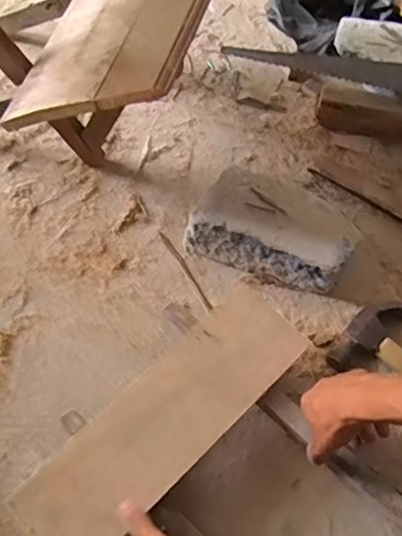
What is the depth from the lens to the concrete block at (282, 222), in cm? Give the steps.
Edge pixels: (199, 202), (348, 258)
Physical size across the line of sight ≈ 21.3 cm
Size in pixels = √((348 - 199)² + (258 - 202)²) = 159 px
Focal length ≈ 540 px
Distance from the camera = focal length · physical size / size in pixels = 540 · 21.3 / 159 = 72.3 cm
